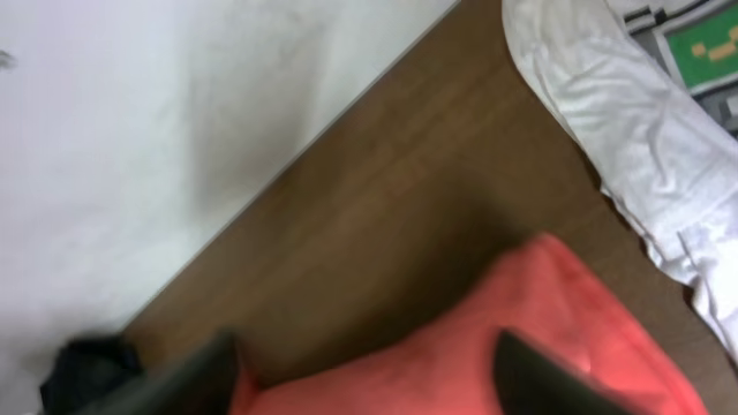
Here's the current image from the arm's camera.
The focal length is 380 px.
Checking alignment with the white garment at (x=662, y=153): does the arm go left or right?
It's right for the white garment at (x=662, y=153).
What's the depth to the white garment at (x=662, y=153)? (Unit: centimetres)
Its depth is about 31.6 cm.
